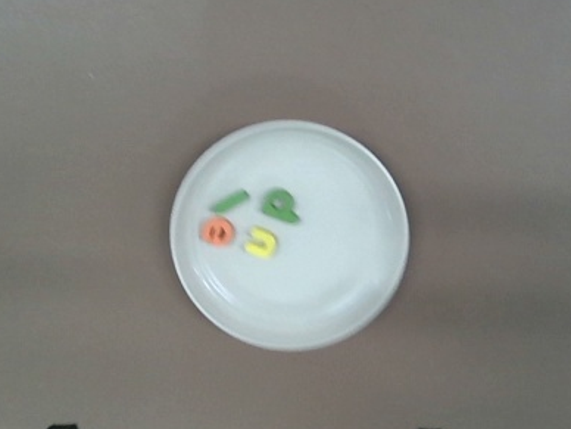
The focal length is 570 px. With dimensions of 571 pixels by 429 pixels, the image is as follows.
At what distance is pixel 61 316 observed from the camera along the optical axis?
521mm

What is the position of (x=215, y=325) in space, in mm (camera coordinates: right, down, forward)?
(-64, 102, 521)

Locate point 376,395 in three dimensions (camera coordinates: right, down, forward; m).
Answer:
(0.086, 0.172, 0.534)

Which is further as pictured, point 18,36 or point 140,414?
point 140,414

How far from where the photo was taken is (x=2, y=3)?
1.493 ft

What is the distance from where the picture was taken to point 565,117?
18.39 inches

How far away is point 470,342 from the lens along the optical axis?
0.518 m

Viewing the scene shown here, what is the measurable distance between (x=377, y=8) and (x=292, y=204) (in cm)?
17.0

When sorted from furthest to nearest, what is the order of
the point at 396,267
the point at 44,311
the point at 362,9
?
the point at 44,311 → the point at 396,267 → the point at 362,9

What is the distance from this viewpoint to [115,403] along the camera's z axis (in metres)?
0.543

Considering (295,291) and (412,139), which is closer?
(412,139)

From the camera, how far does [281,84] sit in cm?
46.6

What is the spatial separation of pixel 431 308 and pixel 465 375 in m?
0.076

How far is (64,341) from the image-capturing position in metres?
0.528

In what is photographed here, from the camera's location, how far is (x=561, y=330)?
513 mm

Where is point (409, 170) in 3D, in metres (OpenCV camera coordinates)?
(0.105, -0.037, 0.480)

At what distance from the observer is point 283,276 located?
1.652 feet

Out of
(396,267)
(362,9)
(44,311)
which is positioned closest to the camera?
(362,9)

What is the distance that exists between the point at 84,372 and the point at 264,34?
0.348 metres

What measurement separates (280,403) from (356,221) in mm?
192

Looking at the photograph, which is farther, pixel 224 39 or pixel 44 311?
pixel 44 311

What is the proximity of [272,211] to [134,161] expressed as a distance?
12.4cm

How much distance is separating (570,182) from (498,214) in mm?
65
